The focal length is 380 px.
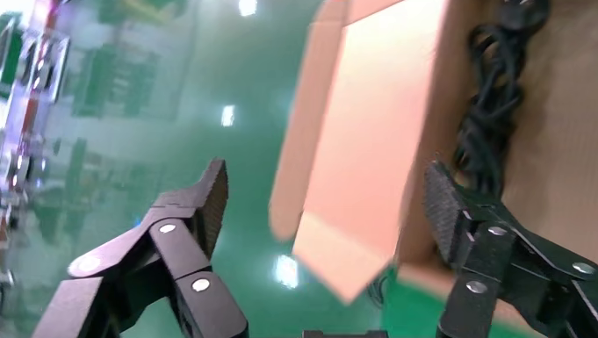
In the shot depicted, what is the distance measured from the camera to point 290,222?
0.455 m

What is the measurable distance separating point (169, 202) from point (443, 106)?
0.828 feet

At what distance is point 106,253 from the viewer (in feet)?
0.340

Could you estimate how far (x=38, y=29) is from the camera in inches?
179.44

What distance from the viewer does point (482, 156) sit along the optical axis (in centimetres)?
29.2

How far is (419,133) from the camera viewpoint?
0.308m

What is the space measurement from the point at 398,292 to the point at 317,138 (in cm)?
19.2

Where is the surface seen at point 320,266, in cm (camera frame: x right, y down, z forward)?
(2.1, 9.5, 37.4)

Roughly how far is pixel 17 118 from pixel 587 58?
5807 millimetres

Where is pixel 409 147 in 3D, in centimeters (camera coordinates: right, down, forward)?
(9.1, -1.8, 31.4)

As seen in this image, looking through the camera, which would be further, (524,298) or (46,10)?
(46,10)

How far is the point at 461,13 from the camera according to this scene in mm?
306

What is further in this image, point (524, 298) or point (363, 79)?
point (363, 79)

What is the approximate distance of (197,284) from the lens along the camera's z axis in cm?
9.2

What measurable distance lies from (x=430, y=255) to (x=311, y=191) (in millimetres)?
153

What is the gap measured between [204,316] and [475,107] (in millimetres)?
282

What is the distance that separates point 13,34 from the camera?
446.6 centimetres

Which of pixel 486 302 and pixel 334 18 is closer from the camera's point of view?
pixel 486 302

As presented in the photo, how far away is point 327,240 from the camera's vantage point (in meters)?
0.380

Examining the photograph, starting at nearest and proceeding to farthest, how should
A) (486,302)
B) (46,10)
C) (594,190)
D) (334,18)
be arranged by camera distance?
1. (486,302)
2. (594,190)
3. (334,18)
4. (46,10)

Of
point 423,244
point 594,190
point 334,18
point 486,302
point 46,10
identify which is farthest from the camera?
point 46,10

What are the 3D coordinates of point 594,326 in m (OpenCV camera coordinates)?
(0.065, 0.035, 0.084)

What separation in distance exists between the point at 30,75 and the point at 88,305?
5.762m
